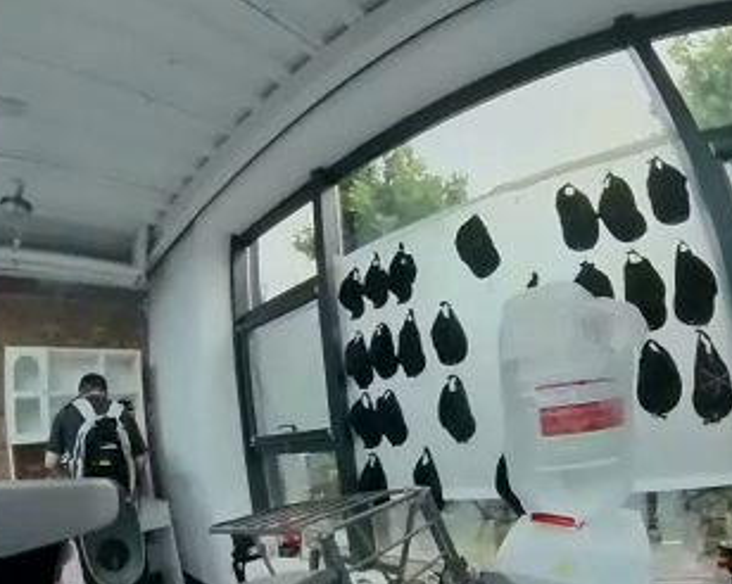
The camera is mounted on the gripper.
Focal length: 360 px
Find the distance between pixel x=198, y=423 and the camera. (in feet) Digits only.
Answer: 6.9
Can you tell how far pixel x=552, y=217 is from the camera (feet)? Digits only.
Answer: 4.1
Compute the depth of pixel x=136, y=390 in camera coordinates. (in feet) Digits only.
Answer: 8.3
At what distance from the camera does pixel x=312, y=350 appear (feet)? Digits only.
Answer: 6.3
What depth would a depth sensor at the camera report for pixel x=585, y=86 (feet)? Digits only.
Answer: 4.2
